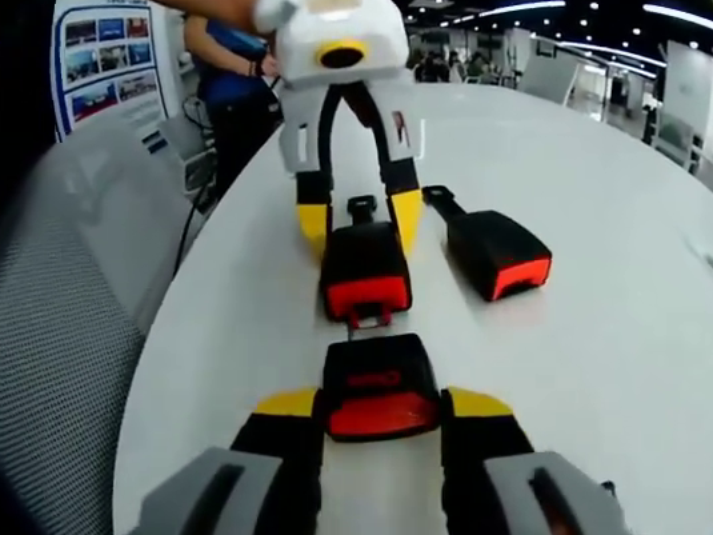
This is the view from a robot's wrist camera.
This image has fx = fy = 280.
the depth at the point at 473,184?

Approx. 29 cm

is the point at 213,94 behind the point at 188,316 depth-wise
(yes/no)

Yes

Distance of the point at 327,179 from the lens?

Approx. 19 cm

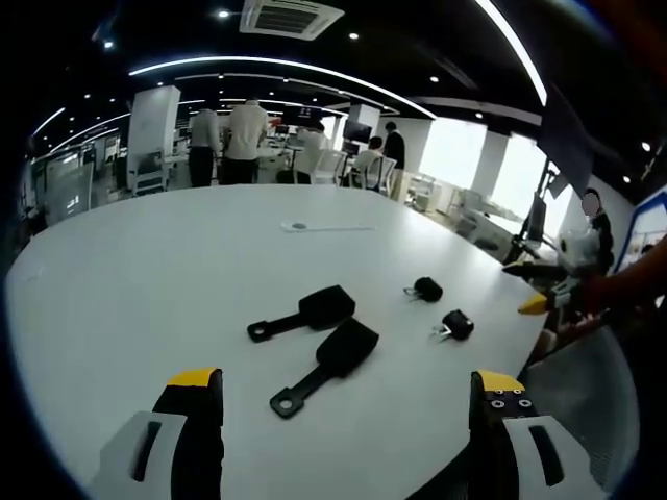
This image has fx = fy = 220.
the depth at the point at 298,267?

Approx. 44 cm

is the point at 374,232 behind the point at 526,231 depth-wise
(yes/no)

No

Distance of the point at 201,373 from the lens?

Approx. 8 cm

